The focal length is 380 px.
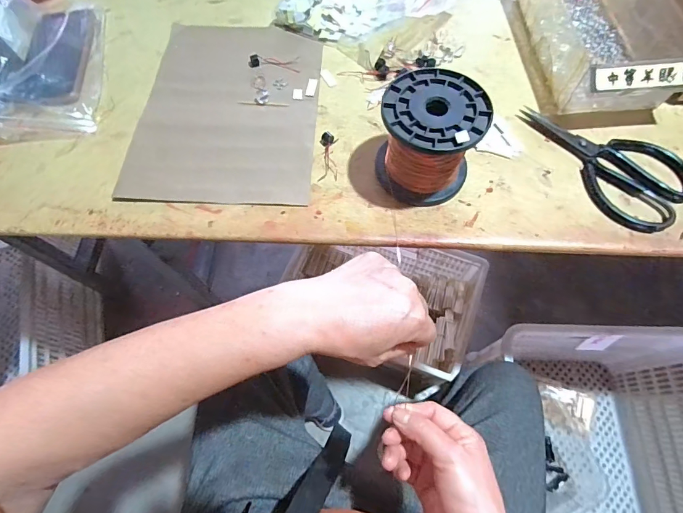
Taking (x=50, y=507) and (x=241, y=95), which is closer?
(x=241, y=95)

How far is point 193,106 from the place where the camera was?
0.455 m

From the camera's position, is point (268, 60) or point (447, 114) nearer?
point (447, 114)

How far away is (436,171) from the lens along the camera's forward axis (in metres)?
0.372

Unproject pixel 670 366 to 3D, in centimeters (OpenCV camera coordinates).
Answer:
(72.5, 24.2, 84.4)

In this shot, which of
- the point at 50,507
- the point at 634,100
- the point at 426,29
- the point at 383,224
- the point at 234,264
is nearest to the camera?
the point at 383,224

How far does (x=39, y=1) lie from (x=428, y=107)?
559 mm

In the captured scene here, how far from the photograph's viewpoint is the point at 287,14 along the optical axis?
504 mm

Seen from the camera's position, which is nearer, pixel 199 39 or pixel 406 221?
pixel 406 221

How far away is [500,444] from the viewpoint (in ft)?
1.676

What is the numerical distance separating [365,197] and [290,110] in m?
0.153

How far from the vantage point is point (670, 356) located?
33.00 inches

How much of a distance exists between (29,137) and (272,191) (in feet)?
0.984

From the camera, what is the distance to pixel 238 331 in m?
0.254

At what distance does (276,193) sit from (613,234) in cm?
34.3

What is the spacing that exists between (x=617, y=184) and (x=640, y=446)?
872 mm

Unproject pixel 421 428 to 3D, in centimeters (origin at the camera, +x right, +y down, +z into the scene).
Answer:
(6.5, 14.0, 31.4)

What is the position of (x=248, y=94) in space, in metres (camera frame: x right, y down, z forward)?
(-0.113, -0.197, 0.468)

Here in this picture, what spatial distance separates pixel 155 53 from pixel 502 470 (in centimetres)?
70.4

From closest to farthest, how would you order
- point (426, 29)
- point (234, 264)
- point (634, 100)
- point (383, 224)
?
1. point (383, 224)
2. point (634, 100)
3. point (426, 29)
4. point (234, 264)

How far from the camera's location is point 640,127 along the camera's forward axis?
439 mm

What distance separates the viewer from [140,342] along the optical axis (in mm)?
250

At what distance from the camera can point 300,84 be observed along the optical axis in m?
0.474
